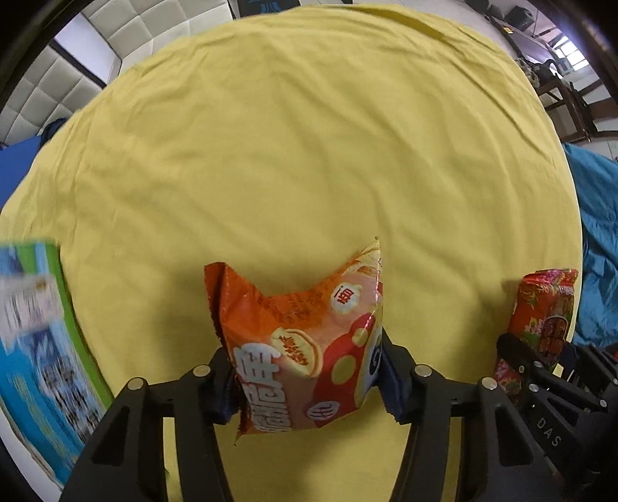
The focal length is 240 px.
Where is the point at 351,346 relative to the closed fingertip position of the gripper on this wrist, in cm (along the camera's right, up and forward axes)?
(1.3, 0.9, -6.3)

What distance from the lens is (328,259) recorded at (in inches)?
4.44

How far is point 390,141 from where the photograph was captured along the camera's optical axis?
10.7 cm

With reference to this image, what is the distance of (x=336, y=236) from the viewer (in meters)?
0.112

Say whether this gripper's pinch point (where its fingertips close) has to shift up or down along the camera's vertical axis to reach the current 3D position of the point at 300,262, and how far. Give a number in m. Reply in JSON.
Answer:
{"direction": "up", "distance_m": 0.034}

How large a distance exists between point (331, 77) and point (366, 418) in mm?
204

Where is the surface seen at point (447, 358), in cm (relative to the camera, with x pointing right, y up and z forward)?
(8.3, -5.9, 11.8)

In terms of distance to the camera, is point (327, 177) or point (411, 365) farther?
point (327, 177)

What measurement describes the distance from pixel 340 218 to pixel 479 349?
125 millimetres

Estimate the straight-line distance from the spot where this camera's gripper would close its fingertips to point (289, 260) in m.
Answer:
0.040

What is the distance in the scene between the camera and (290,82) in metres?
0.103

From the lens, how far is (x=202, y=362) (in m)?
0.118

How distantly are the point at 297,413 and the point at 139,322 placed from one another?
0.113m

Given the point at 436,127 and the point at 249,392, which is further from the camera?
the point at 436,127

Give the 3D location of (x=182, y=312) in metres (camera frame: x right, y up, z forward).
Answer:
(-0.071, -0.029, 0.115)

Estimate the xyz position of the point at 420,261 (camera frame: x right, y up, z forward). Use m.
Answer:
(0.057, 0.000, 0.112)

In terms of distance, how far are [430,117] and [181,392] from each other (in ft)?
0.571

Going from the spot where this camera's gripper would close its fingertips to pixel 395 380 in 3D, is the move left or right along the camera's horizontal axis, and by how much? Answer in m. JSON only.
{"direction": "right", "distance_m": 0.031}

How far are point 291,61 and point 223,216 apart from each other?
0.328 feet

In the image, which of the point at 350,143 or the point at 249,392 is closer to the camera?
the point at 249,392

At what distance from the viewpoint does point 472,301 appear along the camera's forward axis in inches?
4.51

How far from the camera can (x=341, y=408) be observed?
0.073 metres

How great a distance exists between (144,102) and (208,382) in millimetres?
170

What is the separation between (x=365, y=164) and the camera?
0.355ft

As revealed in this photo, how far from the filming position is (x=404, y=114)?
105 mm
